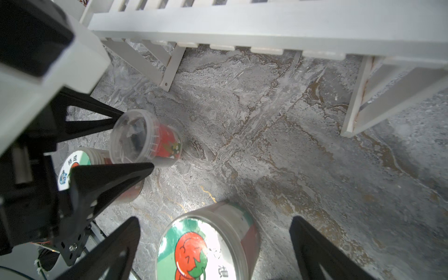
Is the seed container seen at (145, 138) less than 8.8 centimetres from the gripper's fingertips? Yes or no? no
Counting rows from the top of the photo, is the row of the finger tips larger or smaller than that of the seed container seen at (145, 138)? larger
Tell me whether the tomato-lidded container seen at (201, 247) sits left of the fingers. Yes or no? yes
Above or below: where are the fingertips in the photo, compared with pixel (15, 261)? above
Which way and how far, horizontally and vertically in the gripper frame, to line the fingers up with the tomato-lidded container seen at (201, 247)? 1.4 centimetres left, 4.9 centimetres down
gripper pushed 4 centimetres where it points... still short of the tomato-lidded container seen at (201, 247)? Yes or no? no
